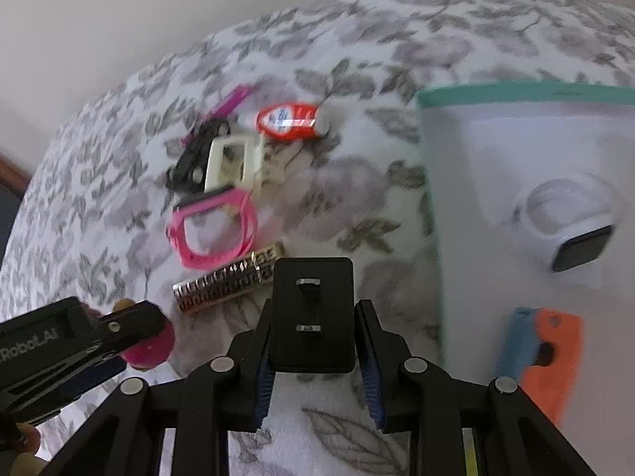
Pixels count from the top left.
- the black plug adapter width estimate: 26 millimetres.
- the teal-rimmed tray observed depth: 143 millimetres.
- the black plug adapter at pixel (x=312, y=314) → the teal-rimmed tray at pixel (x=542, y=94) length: 194 millimetres.
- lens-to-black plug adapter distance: 90 millimetres.
